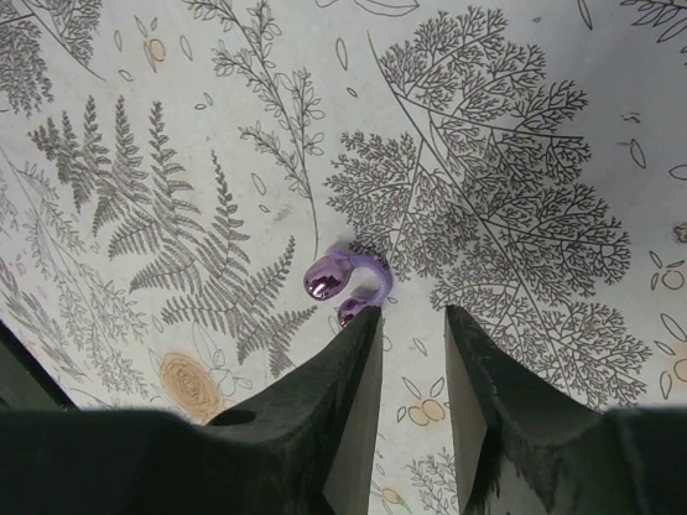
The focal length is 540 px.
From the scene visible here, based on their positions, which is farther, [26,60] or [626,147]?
[26,60]

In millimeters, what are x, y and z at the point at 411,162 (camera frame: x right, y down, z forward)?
(21, -29, 161)

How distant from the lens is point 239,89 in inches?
7.28

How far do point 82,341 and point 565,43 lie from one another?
0.29 m

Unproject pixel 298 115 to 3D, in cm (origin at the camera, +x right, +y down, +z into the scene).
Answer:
(-1.4, -4.6, 17.6)

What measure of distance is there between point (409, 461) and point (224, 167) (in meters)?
0.14

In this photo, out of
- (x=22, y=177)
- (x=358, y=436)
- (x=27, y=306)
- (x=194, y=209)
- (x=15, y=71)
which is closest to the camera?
(x=358, y=436)

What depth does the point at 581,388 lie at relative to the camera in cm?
16.0

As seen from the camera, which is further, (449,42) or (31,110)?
(31,110)

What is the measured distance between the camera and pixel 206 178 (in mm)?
211

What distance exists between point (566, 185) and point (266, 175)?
0.340 ft

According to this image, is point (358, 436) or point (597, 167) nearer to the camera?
point (358, 436)

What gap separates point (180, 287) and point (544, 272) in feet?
0.53

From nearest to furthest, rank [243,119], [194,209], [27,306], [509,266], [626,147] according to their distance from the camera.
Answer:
[626,147] → [509,266] → [243,119] → [194,209] → [27,306]

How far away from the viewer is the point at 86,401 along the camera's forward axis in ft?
1.14

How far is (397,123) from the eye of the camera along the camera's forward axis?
15.8 cm

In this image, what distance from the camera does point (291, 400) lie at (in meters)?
0.08

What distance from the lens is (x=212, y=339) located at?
252 mm

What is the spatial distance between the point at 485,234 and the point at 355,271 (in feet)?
0.17

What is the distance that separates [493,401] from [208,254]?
171 millimetres

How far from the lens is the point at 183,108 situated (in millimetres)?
202

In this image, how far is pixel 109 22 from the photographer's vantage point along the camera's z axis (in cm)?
20.5

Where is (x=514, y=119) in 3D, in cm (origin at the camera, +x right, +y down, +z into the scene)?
(4.6, -3.7, 13.9)
